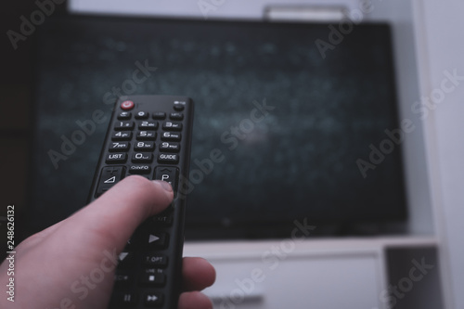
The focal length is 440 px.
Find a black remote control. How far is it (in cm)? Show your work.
Position in the image: (148, 157)
Edge pixels: (148, 96), (148, 307)
Apparent size = 307 - 96 = 211 px
Actual size ~ 10.8 cm
Depth = focal length * actual size / apparent size = 440 * 10.8 / 211 = 22.5 cm
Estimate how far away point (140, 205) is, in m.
0.193
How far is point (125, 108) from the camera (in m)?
0.250
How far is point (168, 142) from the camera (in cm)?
23.6
